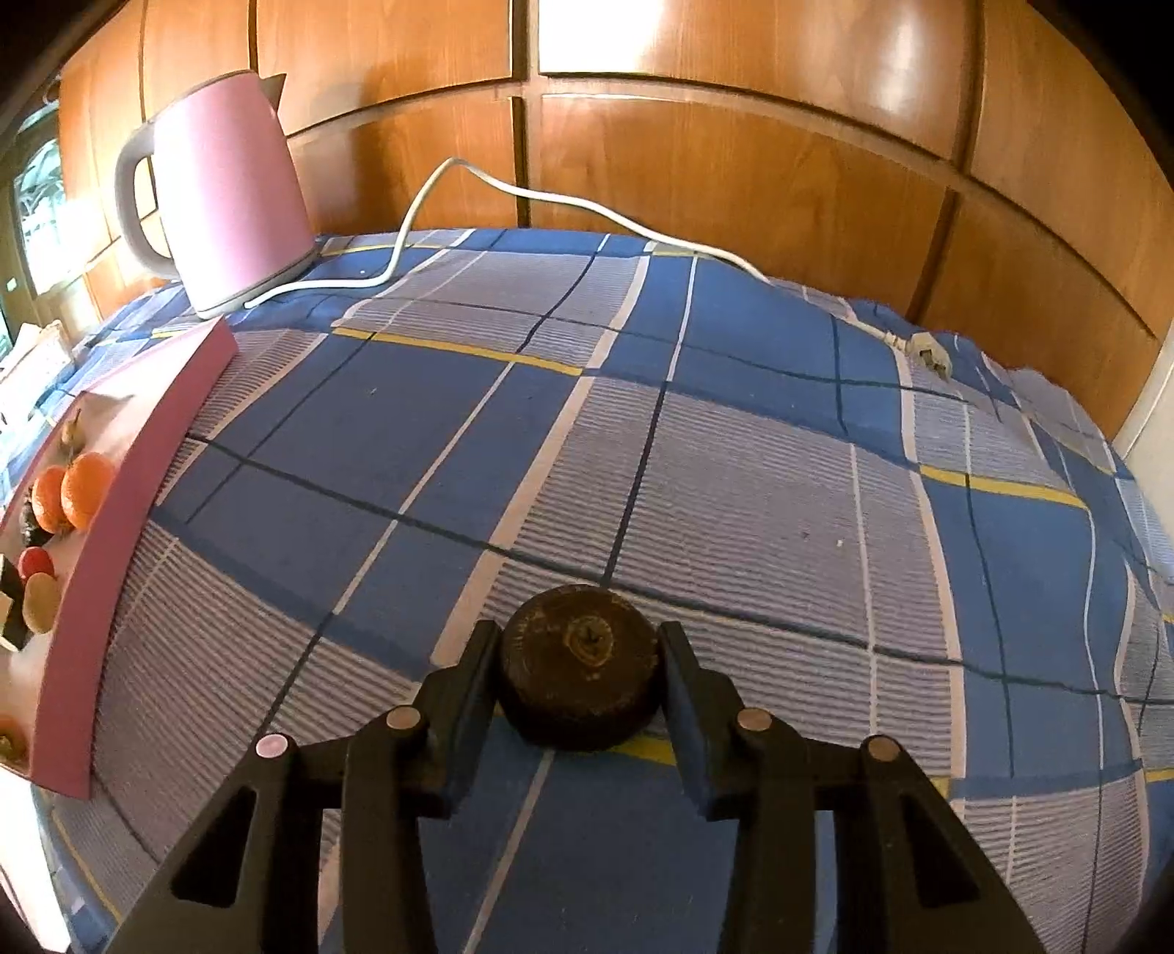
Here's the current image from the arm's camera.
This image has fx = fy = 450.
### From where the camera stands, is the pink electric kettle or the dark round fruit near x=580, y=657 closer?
Closer: the dark round fruit

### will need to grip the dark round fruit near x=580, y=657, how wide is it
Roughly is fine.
About 4 cm across.

